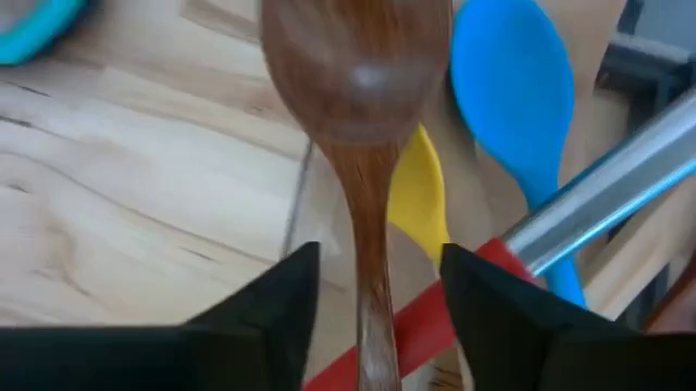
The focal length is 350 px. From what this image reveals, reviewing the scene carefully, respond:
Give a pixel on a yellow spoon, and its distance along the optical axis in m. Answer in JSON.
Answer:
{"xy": [419, 201], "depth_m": 0.128}

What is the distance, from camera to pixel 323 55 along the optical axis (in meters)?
0.106

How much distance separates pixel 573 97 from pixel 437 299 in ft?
0.287

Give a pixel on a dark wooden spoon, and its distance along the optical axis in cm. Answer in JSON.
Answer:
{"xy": [364, 120], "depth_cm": 11.2}

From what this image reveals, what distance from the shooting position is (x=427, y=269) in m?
0.195

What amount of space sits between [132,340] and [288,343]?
0.130 ft

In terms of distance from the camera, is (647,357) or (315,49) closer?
(647,357)

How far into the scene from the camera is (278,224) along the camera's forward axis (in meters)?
0.202

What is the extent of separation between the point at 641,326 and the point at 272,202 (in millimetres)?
210

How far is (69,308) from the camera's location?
0.612ft

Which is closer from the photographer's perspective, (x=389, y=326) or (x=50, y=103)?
(x=389, y=326)

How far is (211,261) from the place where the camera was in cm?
19.5

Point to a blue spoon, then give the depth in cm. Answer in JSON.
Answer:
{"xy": [511, 88], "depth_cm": 12.2}

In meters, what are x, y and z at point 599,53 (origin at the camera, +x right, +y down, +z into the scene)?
(0.093, -0.053, 0.130)

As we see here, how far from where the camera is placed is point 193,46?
225 millimetres

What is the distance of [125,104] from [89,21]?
65 mm

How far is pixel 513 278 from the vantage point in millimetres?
77

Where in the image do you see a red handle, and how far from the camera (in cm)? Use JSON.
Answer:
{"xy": [419, 315], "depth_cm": 12.7}

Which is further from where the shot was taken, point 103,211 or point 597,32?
point 103,211

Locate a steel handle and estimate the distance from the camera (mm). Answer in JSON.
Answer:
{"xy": [609, 196], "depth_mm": 108}

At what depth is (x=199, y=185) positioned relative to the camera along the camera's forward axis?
0.205 meters

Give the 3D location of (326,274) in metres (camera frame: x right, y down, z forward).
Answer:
(-0.012, 0.043, 0.195)
